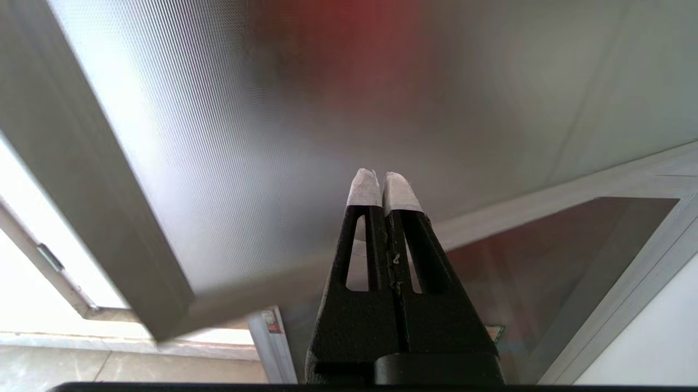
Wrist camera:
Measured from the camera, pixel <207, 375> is 111.5 cm away.
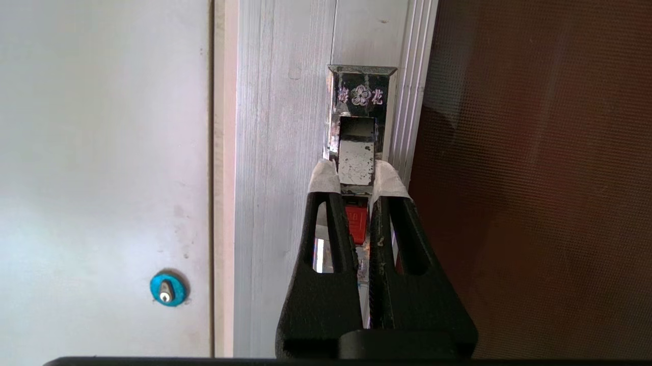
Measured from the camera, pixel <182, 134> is 35.4 cm away.
